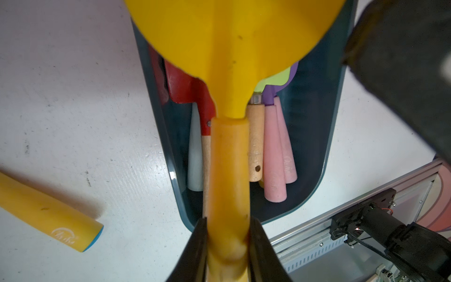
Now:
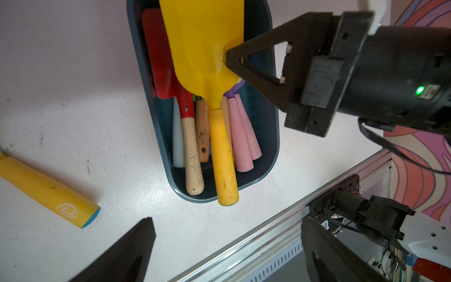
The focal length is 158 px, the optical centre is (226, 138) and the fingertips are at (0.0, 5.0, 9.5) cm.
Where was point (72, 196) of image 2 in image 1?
[69, 217]
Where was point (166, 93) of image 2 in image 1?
[183, 97]
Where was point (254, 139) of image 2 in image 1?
[290, 159]
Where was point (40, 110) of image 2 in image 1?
[20, 112]
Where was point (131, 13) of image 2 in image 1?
out of view
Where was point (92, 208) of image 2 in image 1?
[94, 228]
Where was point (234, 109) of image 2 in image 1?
[271, 122]
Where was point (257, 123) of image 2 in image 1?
[297, 136]
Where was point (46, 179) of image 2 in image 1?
[38, 196]
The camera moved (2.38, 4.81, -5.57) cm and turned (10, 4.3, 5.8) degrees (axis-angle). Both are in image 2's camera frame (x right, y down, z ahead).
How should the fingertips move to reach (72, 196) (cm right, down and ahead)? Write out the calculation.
Match in image 1: (69, 217)
Lens distortion: small
Corrected for the turn = (69, 217) rotated by (-10, -4.3, -5.8) degrees = (32, 285)
Shift in y = 285 − 196 = 89 px
Pixels from centre = 285 − 138 = 147 px
Depth = (focal length × move down − pixels from centre × move ahead) ÷ shift = (158 × 4.81 − 147 × (-5.57)) ÷ 89 = (759.98 − (-818.79)) ÷ 89 = 1578.77 ÷ 89 = 17.7 cm
Right of the camera ≈ -17.3 cm
Down from the camera ≈ 6.1 cm
Offset = (right, down, depth) − fingertips = (-17.3, 6.1, 17.7) − (0.0, 5.0, 9.5) = (-17.3, 1.1, 8.2) cm
Between the fingers? no
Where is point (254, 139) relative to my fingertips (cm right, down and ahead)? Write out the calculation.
Match in image 1: (290, 159)
Lens distortion: small
Corrected for the turn = (290, 159) rotated by (-10, -4.3, -5.8) degrees = (282, 181)
Shift in y = 181 − 139 = 42 px
Pixels from centre = 181 − 138 = 43 px
Depth = (focal length × move down − pixels from centre × move ahead) ÷ shift = (158 × 4.81 − 43 × (-5.57)) ÷ 42 = (759.98 − (-239.51)) ÷ 42 = 999.49 ÷ 42 = 23.8 cm
Right of the camera = (x − centre x) × depth ÷ focal length = (254 − 226) × 23.8 ÷ 158 = 4.2 cm
Down from the camera = (y − centre y) × depth ÷ focal length = (139 − 138) × 23.8 ÷ 158 = 0.2 cm
Offset = (right, down, depth) − fingertips = (4.2, 0.2, 23.8) − (0.0, 5.0, 9.5) = (4.2, -4.8, 14.3) cm
Between the fingers? no
